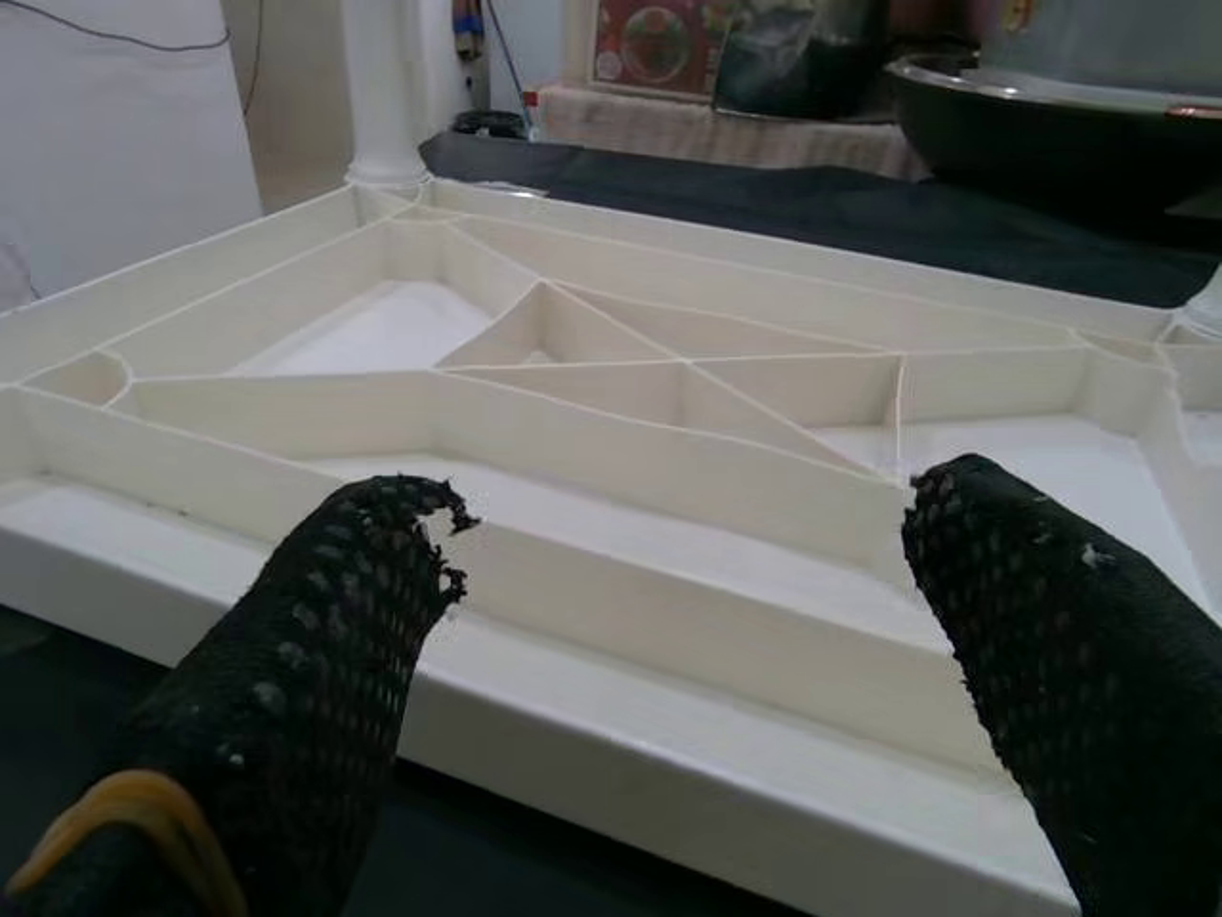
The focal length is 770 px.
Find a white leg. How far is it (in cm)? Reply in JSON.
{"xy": [388, 161], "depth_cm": 39.9}
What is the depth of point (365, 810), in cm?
7.3
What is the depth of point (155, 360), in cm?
24.5
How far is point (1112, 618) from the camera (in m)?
0.068
